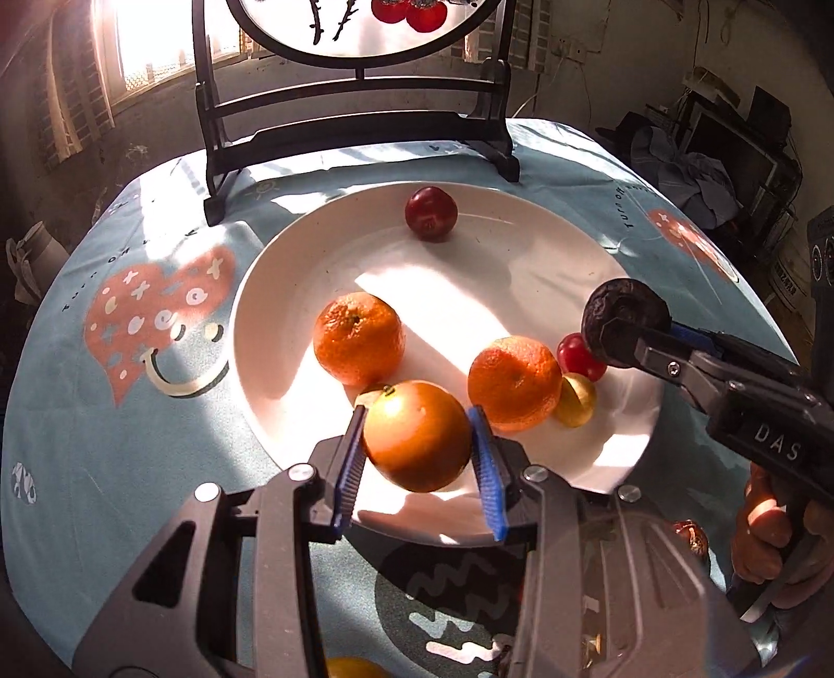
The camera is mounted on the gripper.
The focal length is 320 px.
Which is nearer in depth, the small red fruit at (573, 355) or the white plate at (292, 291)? The small red fruit, by the look of it.
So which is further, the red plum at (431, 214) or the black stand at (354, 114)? The black stand, it's more distant.
